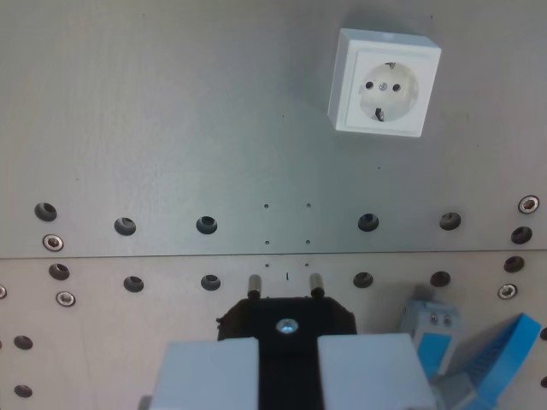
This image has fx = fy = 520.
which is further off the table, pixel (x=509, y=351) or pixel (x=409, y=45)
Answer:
pixel (x=409, y=45)
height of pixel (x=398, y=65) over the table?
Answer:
about 1.9 inches
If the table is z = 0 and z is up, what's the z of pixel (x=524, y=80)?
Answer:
about 0.0 inches
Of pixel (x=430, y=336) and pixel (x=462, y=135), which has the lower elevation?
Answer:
pixel (x=462, y=135)
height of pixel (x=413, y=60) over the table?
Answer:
about 2.1 inches
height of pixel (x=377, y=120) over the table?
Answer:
about 2.0 inches
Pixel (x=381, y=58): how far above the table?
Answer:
about 2.1 inches
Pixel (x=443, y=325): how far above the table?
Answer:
about 1.6 inches
